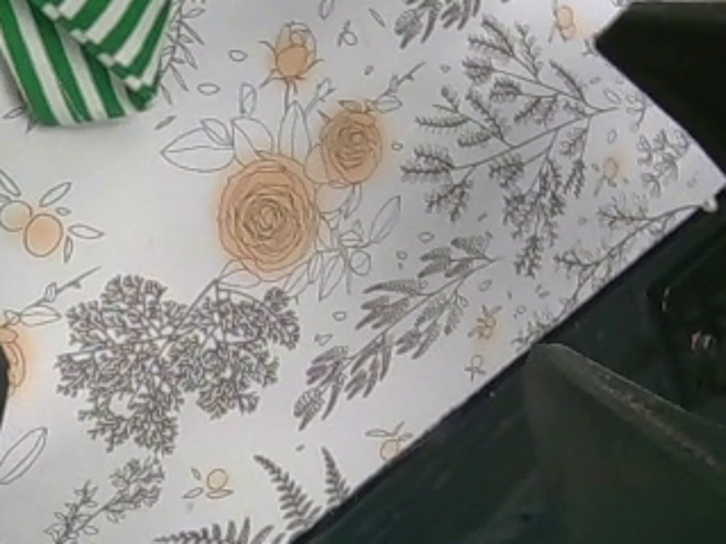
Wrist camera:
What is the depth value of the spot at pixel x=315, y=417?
~32.1 cm.
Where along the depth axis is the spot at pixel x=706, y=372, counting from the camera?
~45.0 cm.
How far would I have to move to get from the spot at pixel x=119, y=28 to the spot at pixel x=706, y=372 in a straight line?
~33.5 cm.
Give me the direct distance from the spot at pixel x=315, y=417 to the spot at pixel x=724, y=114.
~17.9 cm.
